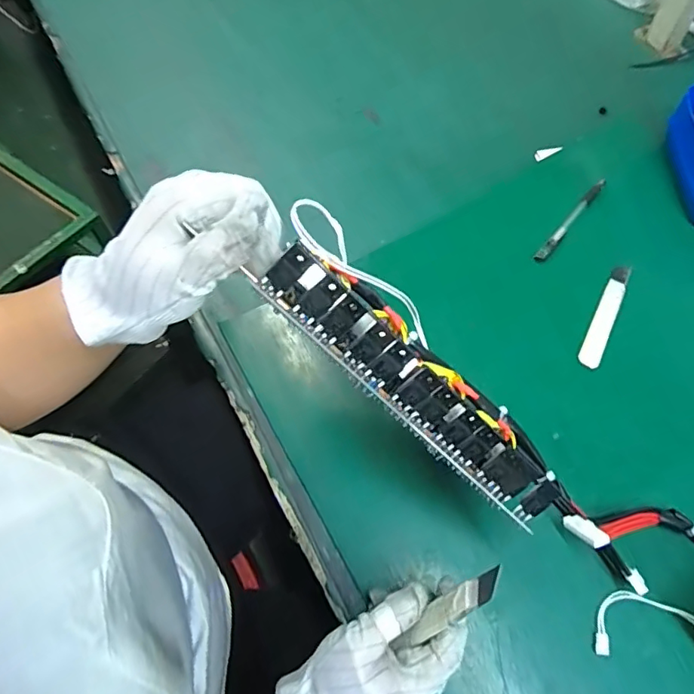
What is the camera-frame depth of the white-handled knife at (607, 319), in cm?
55.1
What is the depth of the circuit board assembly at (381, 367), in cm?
31.0
